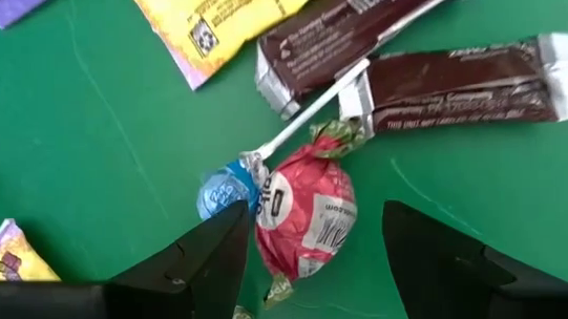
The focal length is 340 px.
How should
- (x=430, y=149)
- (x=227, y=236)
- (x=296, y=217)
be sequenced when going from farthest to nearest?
(x=430, y=149) > (x=296, y=217) > (x=227, y=236)

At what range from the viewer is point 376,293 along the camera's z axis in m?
0.127

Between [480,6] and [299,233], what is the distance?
11.0 cm

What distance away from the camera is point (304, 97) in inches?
4.95

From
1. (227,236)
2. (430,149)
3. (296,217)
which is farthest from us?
(430,149)

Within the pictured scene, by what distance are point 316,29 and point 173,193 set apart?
0.084 metres

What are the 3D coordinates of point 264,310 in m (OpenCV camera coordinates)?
(-0.008, 0.058, 0.129)

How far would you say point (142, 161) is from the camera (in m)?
0.138

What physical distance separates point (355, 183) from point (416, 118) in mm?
32

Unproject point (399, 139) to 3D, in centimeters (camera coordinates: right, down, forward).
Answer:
(4.3, -0.8, 13.0)

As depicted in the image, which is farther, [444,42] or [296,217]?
[444,42]

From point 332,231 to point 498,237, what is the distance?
6.5 cm

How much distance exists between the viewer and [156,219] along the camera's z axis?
0.444ft

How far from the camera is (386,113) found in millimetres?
118

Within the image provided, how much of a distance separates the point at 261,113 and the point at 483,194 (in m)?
0.088

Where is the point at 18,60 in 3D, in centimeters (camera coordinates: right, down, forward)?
(-11.8, -4.4, 14.5)

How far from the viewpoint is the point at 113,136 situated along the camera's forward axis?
0.139 metres

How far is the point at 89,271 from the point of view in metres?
0.136

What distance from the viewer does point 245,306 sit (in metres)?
0.130

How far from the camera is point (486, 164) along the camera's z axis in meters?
0.127

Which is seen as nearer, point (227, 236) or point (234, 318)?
point (227, 236)
